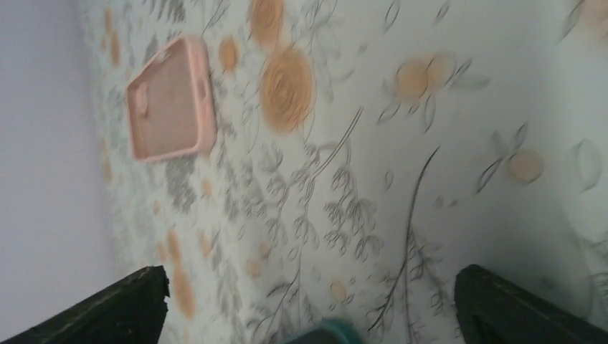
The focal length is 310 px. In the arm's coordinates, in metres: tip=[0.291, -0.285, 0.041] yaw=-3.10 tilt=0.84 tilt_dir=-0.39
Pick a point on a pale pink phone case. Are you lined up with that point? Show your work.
Pale pink phone case: pixel (170, 97)
Going straight down, the gripper lands at: (375, 252)
Gap right in the image ≈ -0.176 m
Gap up in the image ≈ 0.075 m
Image right, in the arm's axes = (cos(yaw), sin(yaw)) = (cos(-3.10), sin(-3.10)) = (-0.999, -0.042)
Image up, in the arm's axes = (-sin(yaw), cos(yaw)) = (0.042, -0.999)
Move = gap right × image right + gap up × image up = -0.176 × (-0.999, -0.042) + 0.075 × (0.042, -0.999) = (0.179, -0.068) m
Goal = tip + move = (0.291, -0.285) + (0.179, -0.068) = (0.470, -0.353) m
Length of the move = √(0.179² + (-0.068)²) = 0.191 m
Lined up (within 0.02 m)? 0.191 ≥ 0.02, so no
